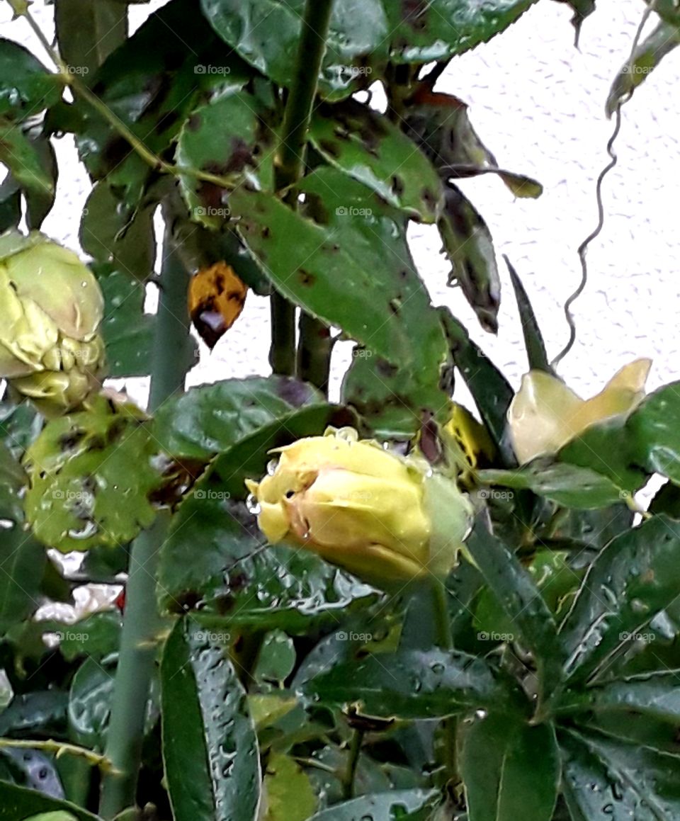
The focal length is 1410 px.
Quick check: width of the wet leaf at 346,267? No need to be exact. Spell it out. Three centimetres
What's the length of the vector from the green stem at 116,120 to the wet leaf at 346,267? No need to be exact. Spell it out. Seven centimetres
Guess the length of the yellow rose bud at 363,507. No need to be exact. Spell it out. Five centimetres
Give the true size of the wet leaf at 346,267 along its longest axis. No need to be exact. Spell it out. Seven centimetres
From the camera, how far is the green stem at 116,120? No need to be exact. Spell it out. Thirty-seven centimetres
